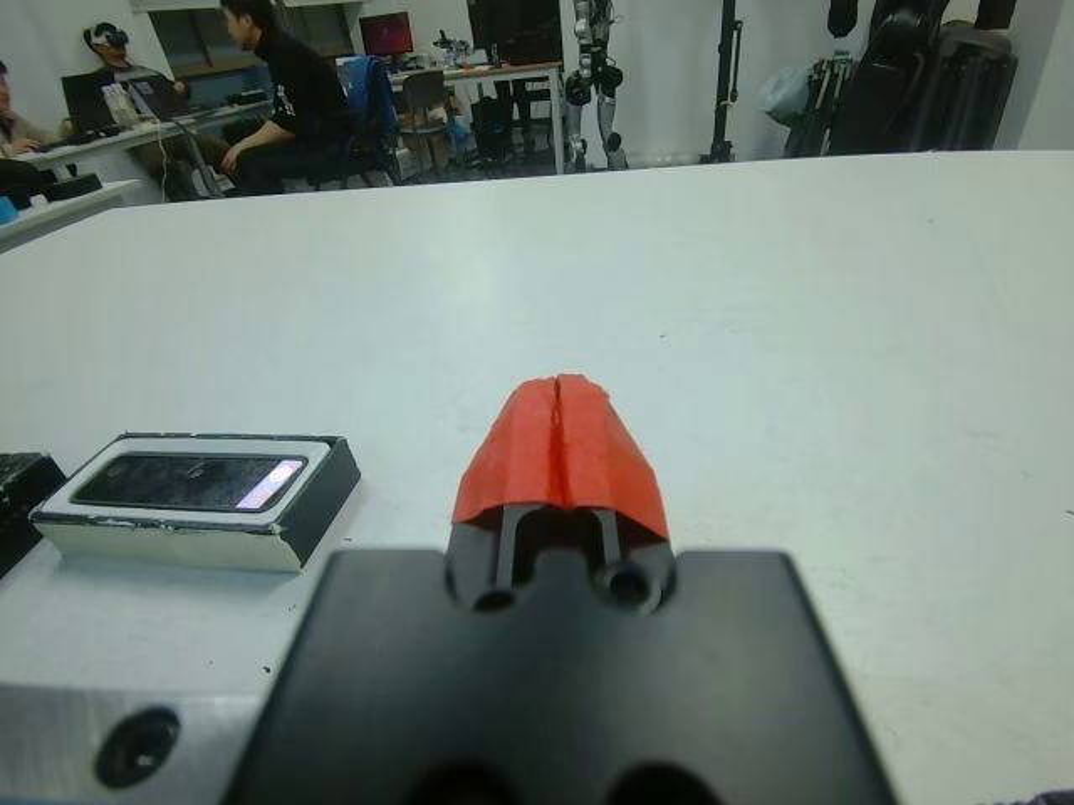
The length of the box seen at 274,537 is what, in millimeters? 107 mm
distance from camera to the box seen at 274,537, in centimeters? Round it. 16 cm
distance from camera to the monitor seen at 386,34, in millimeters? 3242 mm
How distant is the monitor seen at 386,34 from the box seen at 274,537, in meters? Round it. 4.19 m
